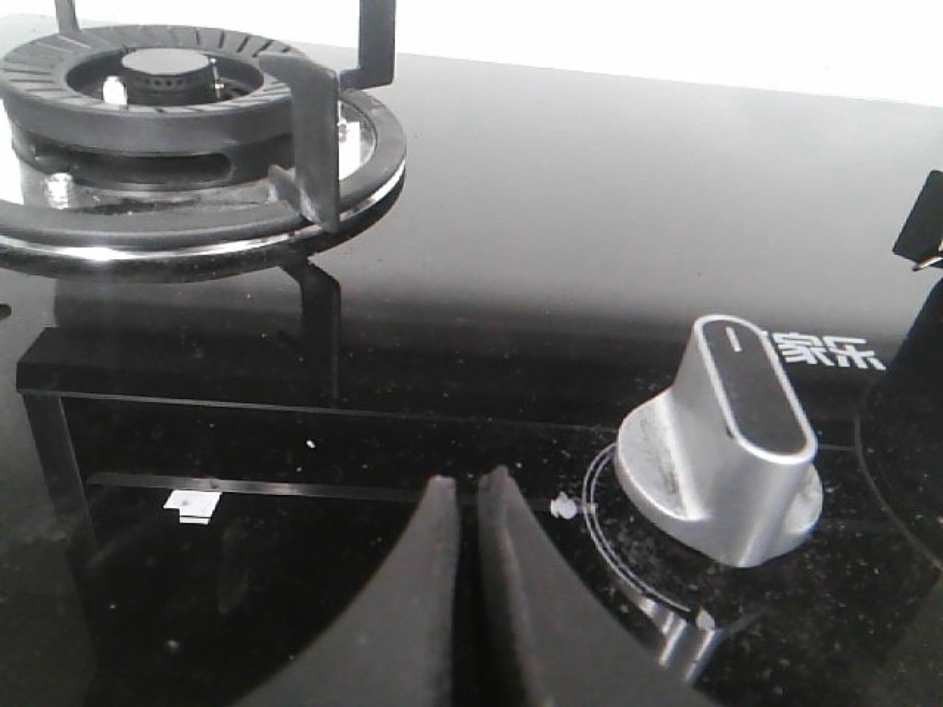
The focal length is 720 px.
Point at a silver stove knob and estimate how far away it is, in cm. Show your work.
Position in the image: (715, 455)
Opposite edges: (673, 535), (788, 378)
Span in the image = √((788 − 673)² + (535 − 378)²) = 195 px
True span ≈ 4.1 cm
Distance = focal length × true span ÷ span in the image = 720 × 4.1 ÷ 195 = 15.1 cm
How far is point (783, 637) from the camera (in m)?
0.149
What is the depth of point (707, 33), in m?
0.560
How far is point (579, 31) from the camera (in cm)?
56.2
